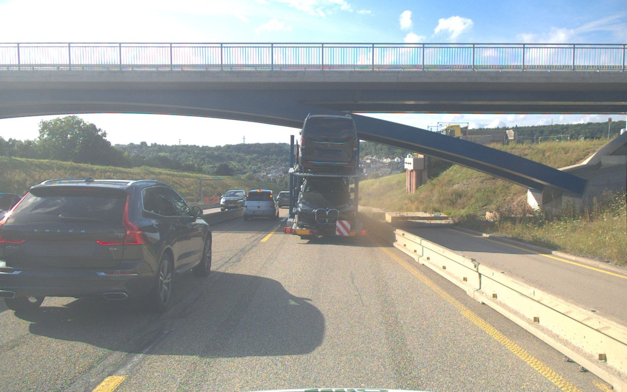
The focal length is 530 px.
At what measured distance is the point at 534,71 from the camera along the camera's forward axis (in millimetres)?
29041

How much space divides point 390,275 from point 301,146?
7251mm

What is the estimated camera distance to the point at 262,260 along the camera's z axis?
1158cm

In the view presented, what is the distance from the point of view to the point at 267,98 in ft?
93.4

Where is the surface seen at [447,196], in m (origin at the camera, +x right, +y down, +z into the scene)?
(10.70, 0.28, 43.69)

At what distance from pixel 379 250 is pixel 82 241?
9.94 metres

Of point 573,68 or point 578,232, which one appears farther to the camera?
point 573,68

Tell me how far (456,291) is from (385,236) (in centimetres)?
909

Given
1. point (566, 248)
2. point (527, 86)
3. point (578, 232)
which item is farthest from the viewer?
point (527, 86)

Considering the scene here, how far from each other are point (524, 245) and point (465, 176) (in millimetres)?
32183

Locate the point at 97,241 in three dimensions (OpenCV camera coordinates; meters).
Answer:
(-2.18, 0.45, 5.20)

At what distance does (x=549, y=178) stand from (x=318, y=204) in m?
18.1

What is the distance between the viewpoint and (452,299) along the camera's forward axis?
7.71 metres

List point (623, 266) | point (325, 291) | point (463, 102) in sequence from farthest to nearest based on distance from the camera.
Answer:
point (463, 102) → point (623, 266) → point (325, 291)

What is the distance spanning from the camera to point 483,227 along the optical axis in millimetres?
21935

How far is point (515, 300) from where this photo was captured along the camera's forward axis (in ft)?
21.8

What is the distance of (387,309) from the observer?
6996 mm

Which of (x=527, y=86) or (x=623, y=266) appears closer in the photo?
(x=623, y=266)

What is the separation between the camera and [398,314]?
6705 millimetres

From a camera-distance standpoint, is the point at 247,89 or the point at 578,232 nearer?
the point at 578,232

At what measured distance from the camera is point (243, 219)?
28.7 metres

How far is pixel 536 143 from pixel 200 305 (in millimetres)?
48783

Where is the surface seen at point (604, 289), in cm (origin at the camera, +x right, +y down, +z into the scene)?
(465, 150, 856)
